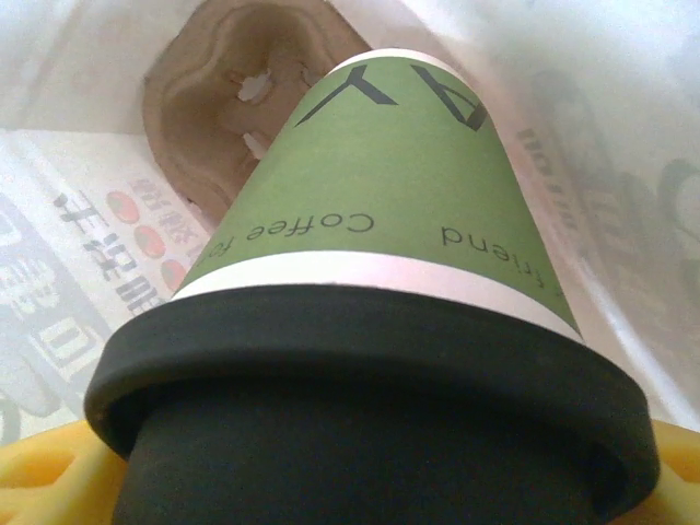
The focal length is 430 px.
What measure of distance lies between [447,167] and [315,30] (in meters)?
0.11

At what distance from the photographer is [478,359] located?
0.144ft

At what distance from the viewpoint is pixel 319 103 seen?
0.323ft

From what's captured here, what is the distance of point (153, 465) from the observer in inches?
2.08

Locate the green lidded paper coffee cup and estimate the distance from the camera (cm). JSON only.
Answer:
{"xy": [383, 186], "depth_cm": 6.5}

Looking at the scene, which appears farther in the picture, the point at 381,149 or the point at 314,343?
the point at 381,149

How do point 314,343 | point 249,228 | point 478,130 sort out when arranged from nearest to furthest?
point 314,343 < point 249,228 < point 478,130

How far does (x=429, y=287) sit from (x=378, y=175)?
0.079 feet

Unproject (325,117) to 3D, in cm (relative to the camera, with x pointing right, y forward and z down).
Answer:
(-0.5, 8.9, -3.1)

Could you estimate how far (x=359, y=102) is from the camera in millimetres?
89

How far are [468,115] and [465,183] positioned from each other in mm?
31

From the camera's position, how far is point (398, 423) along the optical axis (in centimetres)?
4.5

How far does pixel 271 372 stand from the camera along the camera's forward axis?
45 millimetres

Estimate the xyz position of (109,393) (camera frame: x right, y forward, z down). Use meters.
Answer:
(-0.030, 0.054, 0.016)

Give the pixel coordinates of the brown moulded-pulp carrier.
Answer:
(213,105)

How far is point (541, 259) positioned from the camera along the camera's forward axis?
72 mm

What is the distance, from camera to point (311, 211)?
0.203 ft

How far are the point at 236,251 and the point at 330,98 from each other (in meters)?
0.05
